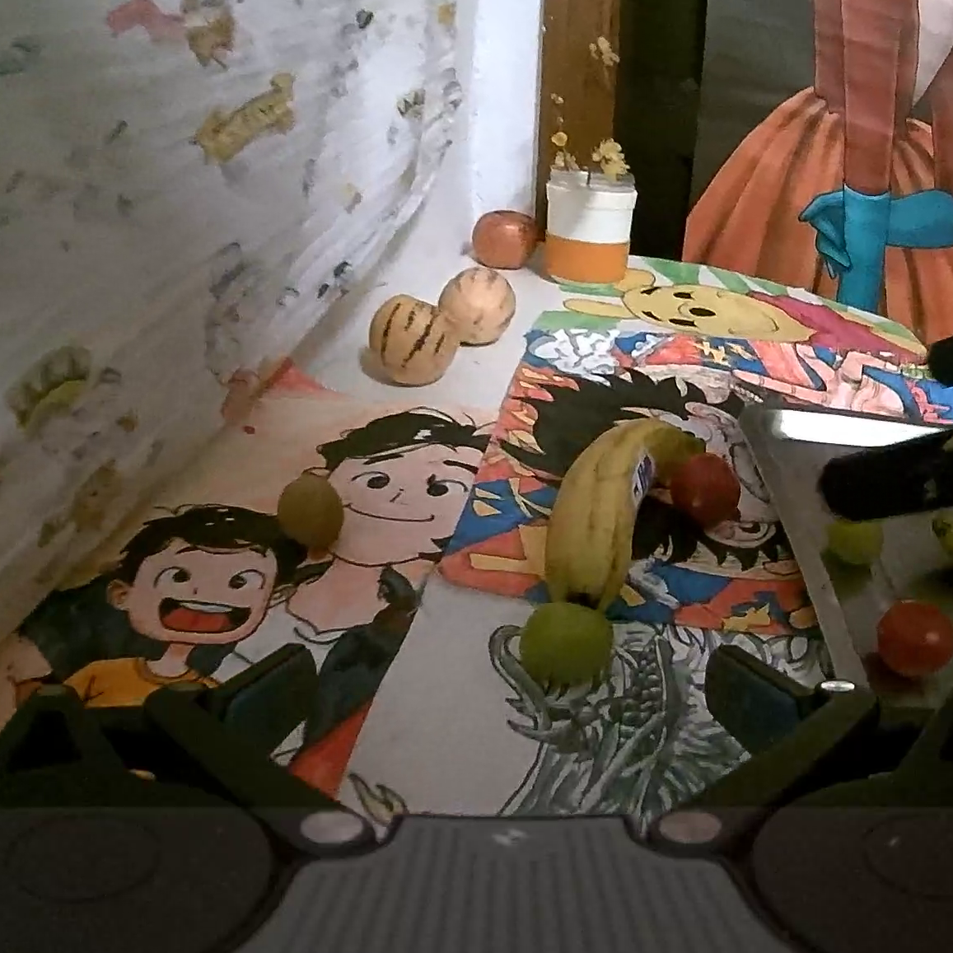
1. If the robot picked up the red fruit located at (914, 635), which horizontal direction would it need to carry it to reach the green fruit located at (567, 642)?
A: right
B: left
B: left
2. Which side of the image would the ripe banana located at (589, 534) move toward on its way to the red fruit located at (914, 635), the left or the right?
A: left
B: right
B: right
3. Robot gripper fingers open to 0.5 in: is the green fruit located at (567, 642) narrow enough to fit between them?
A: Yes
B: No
B: No
